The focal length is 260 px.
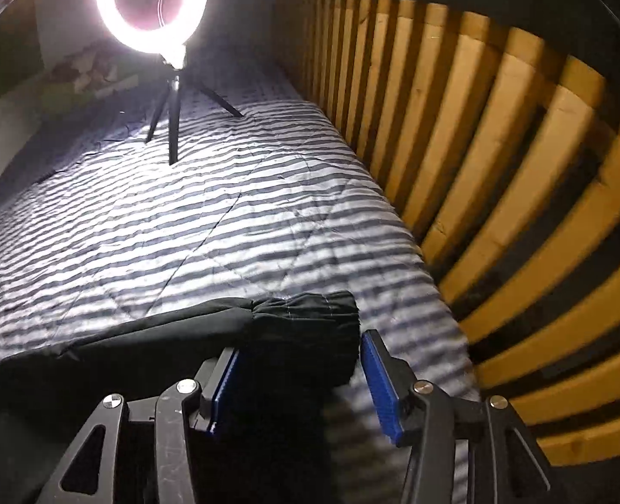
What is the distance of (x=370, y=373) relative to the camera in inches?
3.74

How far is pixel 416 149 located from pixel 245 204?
8.83 inches

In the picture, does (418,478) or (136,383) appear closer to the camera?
(418,478)

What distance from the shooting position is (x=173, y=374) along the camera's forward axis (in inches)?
4.32

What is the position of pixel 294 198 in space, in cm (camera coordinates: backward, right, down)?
(-33.1, -1.9, -6.7)

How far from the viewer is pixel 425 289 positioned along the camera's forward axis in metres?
0.265

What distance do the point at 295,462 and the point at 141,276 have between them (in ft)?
0.820

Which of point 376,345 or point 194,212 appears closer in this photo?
point 376,345

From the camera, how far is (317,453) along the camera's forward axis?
168 millimetres

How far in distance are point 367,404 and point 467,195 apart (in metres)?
0.216

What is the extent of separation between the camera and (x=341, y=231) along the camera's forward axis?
304mm

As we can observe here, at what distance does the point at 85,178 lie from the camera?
1.216 feet

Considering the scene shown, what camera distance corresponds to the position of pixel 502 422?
0.050m

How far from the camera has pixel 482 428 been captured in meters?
0.054

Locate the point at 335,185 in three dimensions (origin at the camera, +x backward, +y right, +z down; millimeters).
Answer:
(-350, 35, -90)

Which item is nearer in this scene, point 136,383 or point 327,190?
point 136,383

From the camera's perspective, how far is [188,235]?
0.294 meters

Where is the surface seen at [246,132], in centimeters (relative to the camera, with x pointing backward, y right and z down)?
(-43.4, -11.2, -21.7)

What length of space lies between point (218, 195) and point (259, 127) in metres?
0.191

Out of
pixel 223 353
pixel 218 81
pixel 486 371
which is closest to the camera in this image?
pixel 223 353

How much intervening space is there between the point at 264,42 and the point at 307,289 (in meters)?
1.100

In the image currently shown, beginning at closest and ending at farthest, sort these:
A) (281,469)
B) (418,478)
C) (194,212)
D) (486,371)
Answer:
(418,478), (281,469), (486,371), (194,212)

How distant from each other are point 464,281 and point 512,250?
73 millimetres
